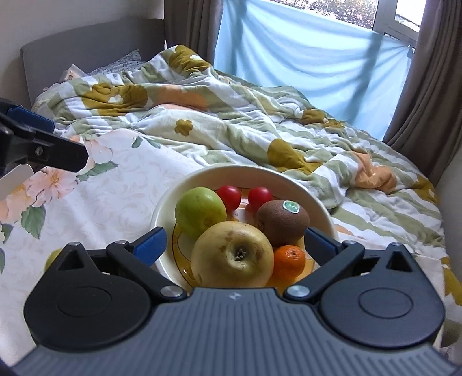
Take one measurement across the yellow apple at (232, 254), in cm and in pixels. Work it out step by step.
Real size ≈ 6.5 cm
Endpoints: (191, 254), (273, 254)
Size in pixels = 273 − 191 = 82 px
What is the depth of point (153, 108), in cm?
76.4
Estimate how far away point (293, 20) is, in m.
1.030
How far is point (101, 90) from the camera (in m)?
0.774
